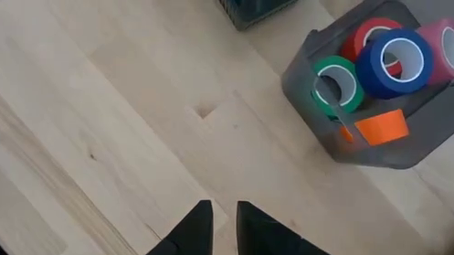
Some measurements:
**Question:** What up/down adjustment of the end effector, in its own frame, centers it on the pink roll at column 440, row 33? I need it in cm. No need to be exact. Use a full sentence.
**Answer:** The up/down offset of the pink roll at column 440, row 33 from the tool axis, in the gripper's own frame, is 7 centimeters up.

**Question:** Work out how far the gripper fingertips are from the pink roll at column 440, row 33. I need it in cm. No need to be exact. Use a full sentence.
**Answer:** Right now, the pink roll at column 440, row 33 is 32 centimeters from the gripper tips.

